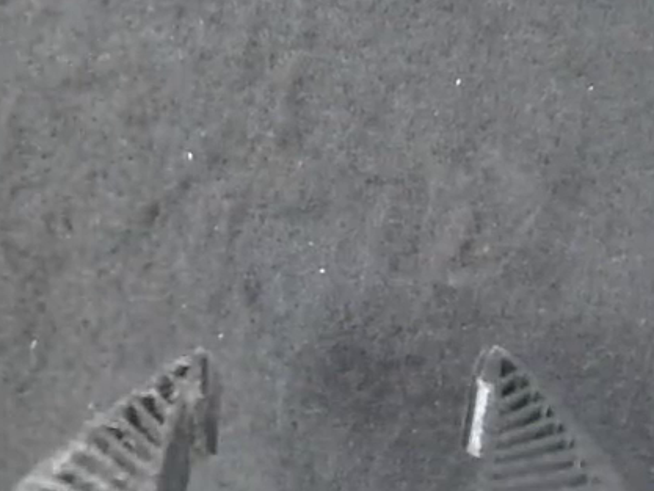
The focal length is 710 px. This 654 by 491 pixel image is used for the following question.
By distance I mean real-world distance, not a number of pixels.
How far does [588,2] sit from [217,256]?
92 millimetres

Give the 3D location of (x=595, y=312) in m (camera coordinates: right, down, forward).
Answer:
(0.053, 0.013, 0.144)

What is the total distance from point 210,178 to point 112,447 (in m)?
0.072

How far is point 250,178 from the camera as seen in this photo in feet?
0.499

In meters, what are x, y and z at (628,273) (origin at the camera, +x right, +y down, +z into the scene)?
(0.059, 0.006, 0.145)

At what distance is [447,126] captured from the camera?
0.151 m

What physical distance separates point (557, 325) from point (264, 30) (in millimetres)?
87

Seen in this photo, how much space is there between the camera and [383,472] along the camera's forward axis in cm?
14.3

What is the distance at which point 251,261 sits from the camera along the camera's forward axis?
15.0 centimetres

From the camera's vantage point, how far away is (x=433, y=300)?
0.147m

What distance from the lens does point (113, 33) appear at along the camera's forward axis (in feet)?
0.516

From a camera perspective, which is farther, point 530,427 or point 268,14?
point 268,14

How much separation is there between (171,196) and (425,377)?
6.6 cm

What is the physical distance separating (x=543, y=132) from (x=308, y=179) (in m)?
0.049

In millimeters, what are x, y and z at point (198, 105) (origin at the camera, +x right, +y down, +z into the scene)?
(-28, -30, 154)

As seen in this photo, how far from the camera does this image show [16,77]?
0.157 m

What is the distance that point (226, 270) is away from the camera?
0.150 m

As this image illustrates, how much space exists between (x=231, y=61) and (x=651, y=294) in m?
0.098

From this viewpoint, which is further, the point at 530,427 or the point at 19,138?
the point at 19,138

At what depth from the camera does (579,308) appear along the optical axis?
145 mm
